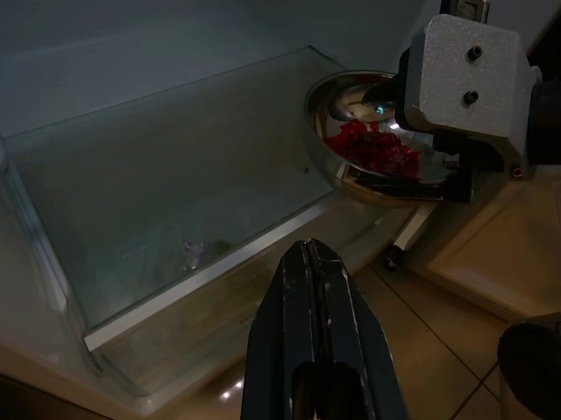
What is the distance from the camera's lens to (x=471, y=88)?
0.152 metres

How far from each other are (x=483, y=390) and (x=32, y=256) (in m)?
0.704

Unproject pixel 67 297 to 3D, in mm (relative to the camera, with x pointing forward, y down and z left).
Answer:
(291, 74, 177)

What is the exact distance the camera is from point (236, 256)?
330mm

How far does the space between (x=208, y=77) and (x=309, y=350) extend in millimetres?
502

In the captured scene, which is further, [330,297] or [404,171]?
[404,171]

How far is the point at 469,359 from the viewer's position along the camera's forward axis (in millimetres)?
647

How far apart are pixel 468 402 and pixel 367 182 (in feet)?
1.821

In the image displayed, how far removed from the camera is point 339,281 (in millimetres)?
82

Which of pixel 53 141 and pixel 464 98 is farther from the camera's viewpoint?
pixel 53 141

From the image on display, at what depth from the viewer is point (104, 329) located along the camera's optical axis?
0.272 metres

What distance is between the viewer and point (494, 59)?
0.154 meters

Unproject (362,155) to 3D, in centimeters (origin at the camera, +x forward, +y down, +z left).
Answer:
(30.5, -4.5, -6.8)

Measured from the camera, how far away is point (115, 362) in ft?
1.021

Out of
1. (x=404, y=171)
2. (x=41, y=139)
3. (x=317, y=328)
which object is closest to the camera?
(x=317, y=328)

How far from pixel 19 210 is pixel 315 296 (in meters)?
0.359

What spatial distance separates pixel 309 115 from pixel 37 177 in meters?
0.317

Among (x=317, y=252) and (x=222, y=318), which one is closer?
(x=317, y=252)

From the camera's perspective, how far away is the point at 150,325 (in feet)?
0.994

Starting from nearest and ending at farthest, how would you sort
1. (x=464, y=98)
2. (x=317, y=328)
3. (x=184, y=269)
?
(x=317, y=328)
(x=464, y=98)
(x=184, y=269)

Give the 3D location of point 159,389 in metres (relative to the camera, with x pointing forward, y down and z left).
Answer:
(0.464, 0.238, 0.161)

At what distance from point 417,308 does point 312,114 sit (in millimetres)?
525

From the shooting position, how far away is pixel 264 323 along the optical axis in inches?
2.99
